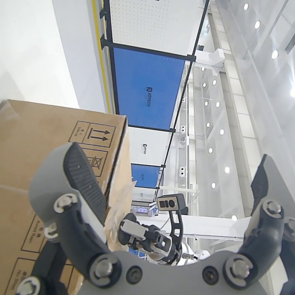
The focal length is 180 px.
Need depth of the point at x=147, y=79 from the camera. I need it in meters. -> That's 2.554 m.
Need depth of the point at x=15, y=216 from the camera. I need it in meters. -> That's 0.178 m.
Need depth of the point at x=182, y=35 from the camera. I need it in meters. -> That's 2.015 m.
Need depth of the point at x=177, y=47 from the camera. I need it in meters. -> That's 2.122 m.
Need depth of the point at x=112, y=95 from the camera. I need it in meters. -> That's 2.897 m.
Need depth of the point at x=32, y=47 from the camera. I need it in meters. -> That's 0.293 m.
